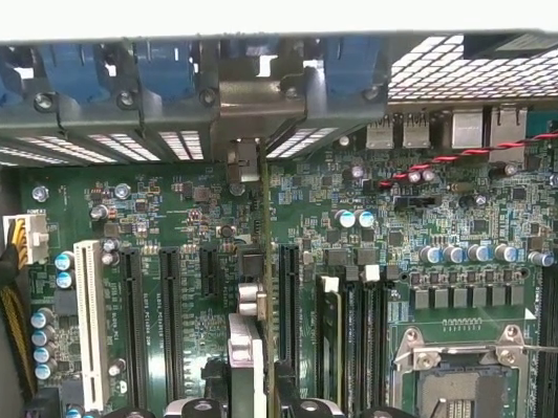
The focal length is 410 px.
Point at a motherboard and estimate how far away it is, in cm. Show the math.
Position in the image: (400, 285)
Endpoints: (31, 295), (541, 303)
Apparent size = √((541 − 31)² + (303 − 295)²) = 510 px
Physical size ≈ 27.6 cm
Depth = focal length × physical size ÷ apparent size = 410 × 27.6 ÷ 510 = 22.2 cm
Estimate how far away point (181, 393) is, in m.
0.222
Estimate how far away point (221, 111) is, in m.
0.105
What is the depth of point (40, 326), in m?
0.211
